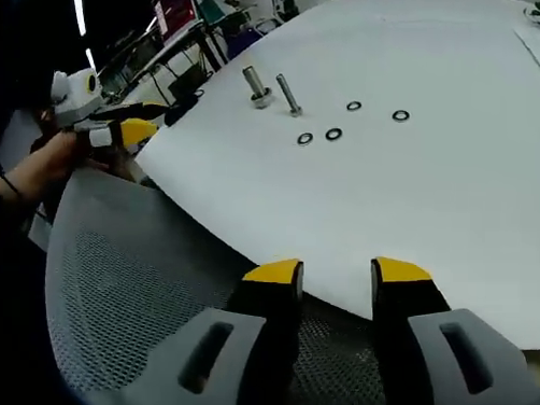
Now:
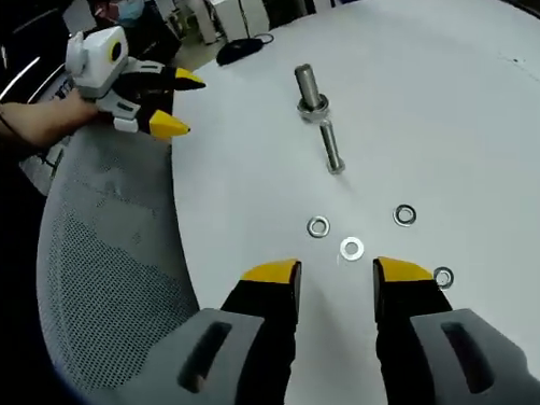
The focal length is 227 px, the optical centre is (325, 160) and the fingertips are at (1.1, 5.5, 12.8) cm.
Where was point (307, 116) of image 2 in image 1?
[260, 105]
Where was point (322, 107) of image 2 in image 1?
[268, 93]
